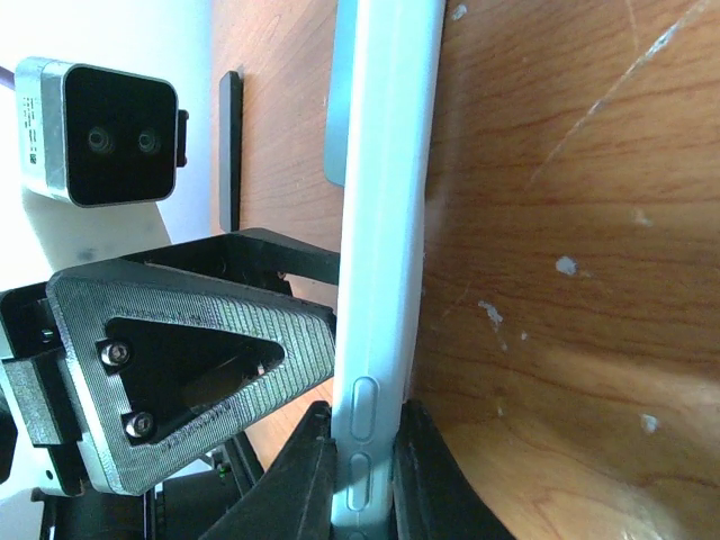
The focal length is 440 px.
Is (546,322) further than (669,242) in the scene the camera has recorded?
Yes

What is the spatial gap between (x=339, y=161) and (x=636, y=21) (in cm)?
12.1

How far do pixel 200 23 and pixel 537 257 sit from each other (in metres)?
0.674

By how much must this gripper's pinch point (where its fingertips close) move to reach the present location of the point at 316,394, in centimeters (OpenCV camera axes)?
(-2.4, 3.4, 13.6)

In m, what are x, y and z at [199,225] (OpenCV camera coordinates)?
(-0.234, -0.062, 0.644)

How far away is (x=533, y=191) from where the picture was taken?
0.102 meters

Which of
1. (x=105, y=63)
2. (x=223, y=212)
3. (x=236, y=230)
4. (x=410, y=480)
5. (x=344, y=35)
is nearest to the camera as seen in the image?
(x=410, y=480)

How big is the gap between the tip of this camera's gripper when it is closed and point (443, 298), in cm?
5.0

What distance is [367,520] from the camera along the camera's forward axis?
0.082 m

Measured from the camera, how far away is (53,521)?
12.33 inches

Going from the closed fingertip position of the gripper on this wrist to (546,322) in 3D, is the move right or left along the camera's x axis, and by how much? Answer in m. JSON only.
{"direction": "right", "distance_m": 0.041}

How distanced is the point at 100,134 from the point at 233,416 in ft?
0.312

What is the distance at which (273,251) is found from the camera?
6.58 inches

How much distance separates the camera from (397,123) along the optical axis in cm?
7.2

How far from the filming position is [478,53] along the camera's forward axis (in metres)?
0.117

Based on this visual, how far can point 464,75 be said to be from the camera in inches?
4.84

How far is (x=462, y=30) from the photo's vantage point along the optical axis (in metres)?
0.123

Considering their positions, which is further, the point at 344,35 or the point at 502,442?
the point at 344,35

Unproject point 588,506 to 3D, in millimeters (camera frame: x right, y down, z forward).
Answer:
(48, 50, 90)

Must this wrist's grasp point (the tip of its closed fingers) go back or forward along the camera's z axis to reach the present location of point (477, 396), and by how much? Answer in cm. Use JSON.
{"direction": "forward", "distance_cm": 2.5}

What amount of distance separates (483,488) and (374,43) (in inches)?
4.42

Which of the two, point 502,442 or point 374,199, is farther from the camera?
point 502,442

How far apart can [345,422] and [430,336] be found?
0.216ft

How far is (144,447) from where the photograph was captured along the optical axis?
11.8 cm

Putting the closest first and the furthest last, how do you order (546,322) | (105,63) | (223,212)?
1. (546,322)
2. (223,212)
3. (105,63)

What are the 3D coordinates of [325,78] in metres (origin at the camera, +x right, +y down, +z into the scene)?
(-0.017, -0.093, 0.215)

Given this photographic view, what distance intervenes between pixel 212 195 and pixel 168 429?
0.483m
